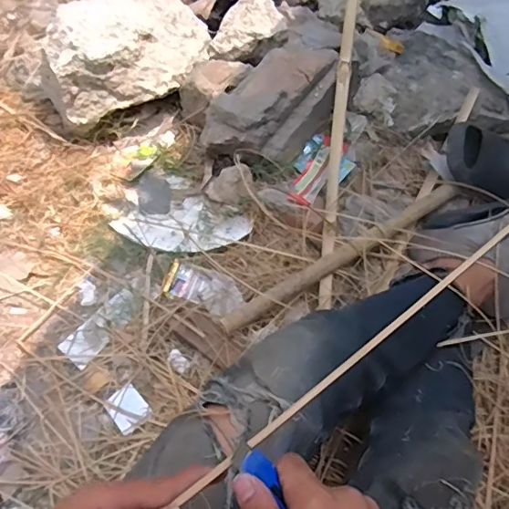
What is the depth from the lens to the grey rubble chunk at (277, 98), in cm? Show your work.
Edges: (207, 109), (332, 109)
Physical size parallel to the image plane: about 25.2 cm
Apparent size = 332 - 207 = 125 px
Focal length: about 510 px
Depth = focal length * physical size / apparent size = 510 * 25.2 / 125 = 102.8 cm
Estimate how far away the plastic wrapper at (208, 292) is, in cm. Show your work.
Edges: (167, 273), (240, 306)
Physical size parallel to the image plane: about 14.5 cm
Apparent size = sqrt((240 - 167)^2 + (306 - 273)^2) = 80 px
Depth = focal length * physical size / apparent size = 510 * 14.5 / 80 = 92.4 cm
